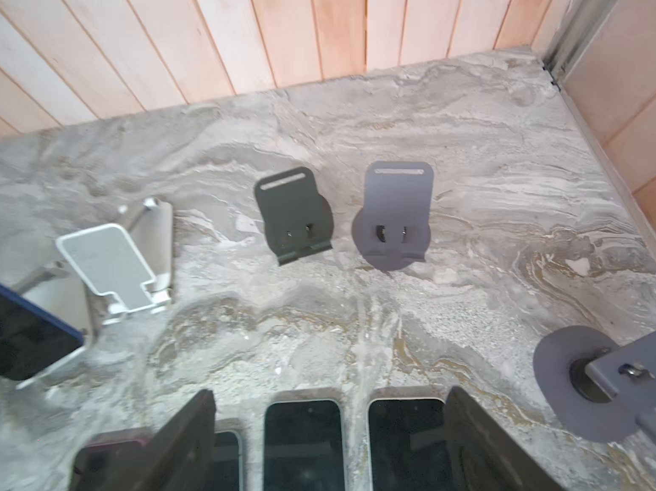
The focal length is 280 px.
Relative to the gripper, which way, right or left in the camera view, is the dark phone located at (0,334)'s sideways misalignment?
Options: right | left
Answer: left
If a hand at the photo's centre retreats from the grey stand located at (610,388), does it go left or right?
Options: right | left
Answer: left
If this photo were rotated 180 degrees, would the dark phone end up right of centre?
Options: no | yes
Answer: yes
